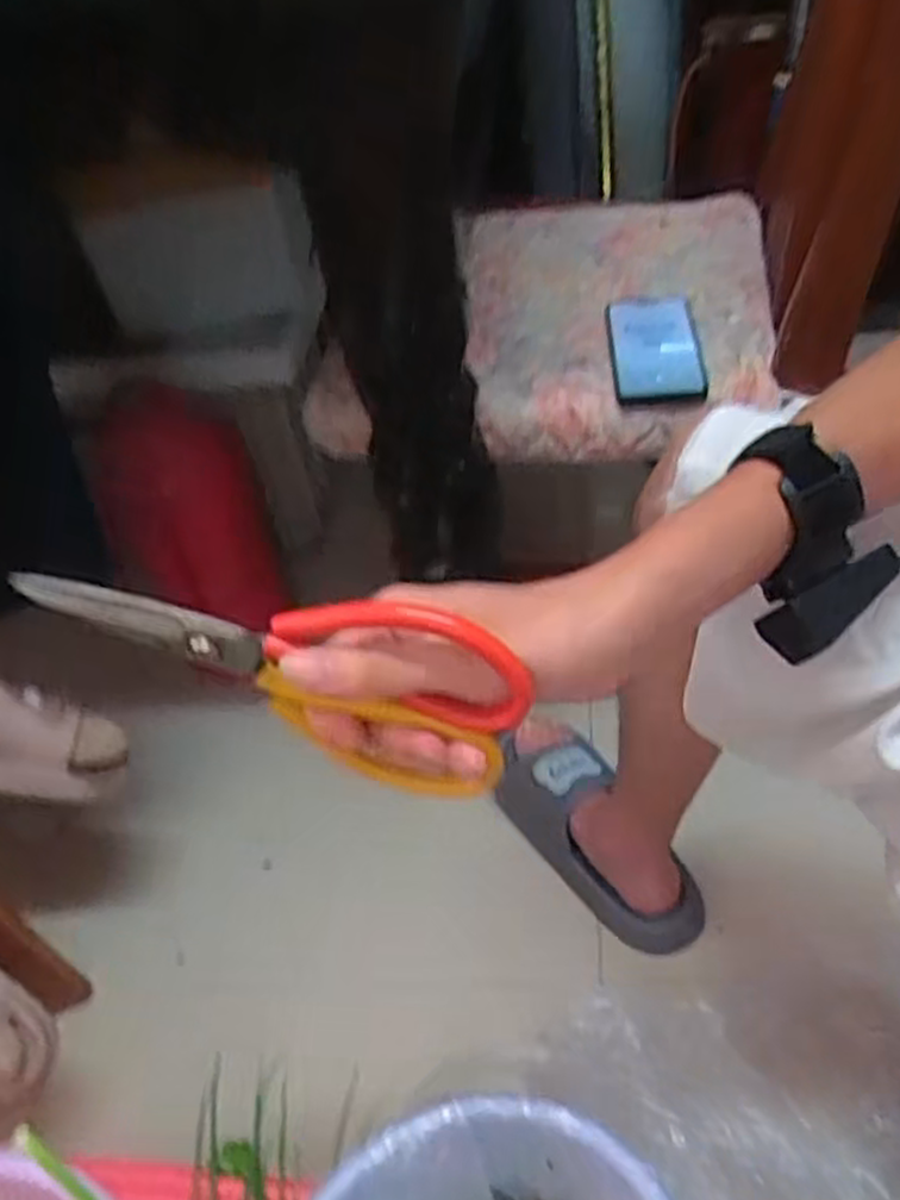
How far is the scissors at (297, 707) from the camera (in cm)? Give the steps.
Edge pixels: (21, 573), (512, 734)
Real size parallel to the image plane ≈ 20.5 cm
Size in the image = √((512 − 21)² + (734 − 573)²) = 517 px
Focal length ≈ 900 px
Depth = focal length × real size ÷ size in the image = 900 × 20.5 ÷ 517 = 35.7 cm
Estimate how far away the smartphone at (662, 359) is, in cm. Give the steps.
Edge pixels: (655, 299), (655, 407)
Real size parallel to the image plane ≈ 9.8 cm
Size in the image = 407 − 299 = 108 px
Depth = focal length × real size ÷ size in the image = 900 × 9.8 ÷ 108 = 81.7 cm
